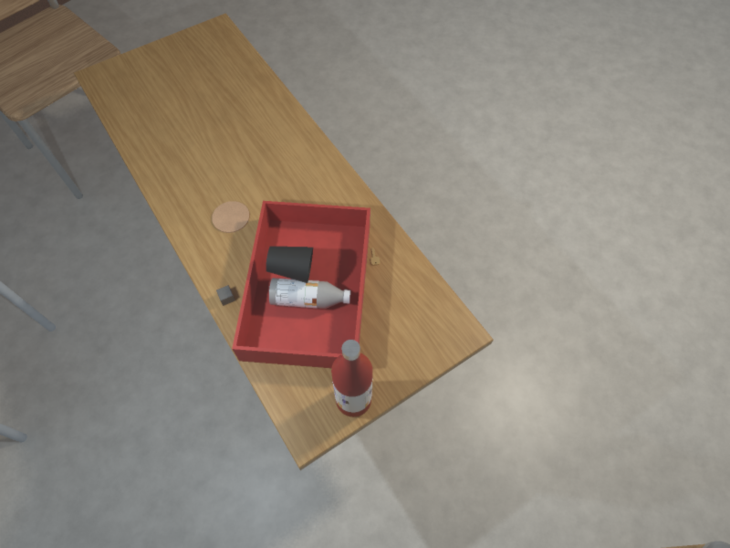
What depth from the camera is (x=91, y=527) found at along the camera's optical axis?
1626mm

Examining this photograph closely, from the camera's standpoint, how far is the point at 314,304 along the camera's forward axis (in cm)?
122.4

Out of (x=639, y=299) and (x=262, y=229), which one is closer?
(x=262, y=229)

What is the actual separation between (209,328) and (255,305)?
0.74 m

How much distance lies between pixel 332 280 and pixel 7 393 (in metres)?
1.28

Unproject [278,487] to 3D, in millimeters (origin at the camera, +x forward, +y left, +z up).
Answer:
(1682, 265, -654)

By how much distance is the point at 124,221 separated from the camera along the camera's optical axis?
2148mm

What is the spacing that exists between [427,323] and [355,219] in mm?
313

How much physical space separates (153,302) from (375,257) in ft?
3.39

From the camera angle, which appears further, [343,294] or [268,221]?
[268,221]

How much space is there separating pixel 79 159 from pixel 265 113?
1176 millimetres

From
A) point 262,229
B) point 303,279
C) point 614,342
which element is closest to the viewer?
point 303,279

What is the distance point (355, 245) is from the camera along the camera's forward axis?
134.5cm

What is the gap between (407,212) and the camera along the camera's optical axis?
2174 millimetres

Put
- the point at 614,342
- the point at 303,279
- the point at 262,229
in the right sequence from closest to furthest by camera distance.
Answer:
the point at 303,279
the point at 262,229
the point at 614,342

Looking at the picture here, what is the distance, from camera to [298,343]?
1.22 metres

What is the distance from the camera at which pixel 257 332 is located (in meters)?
1.23

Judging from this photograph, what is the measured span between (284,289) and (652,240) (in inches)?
62.21

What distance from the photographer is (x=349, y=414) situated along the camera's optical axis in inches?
44.40

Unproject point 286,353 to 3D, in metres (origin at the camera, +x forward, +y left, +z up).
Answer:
(1.135, 0.162, -0.164)

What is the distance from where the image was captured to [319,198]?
1.42 m

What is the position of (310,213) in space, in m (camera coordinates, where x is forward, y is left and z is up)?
(1.338, 0.133, 0.148)

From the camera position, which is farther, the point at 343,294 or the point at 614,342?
the point at 614,342
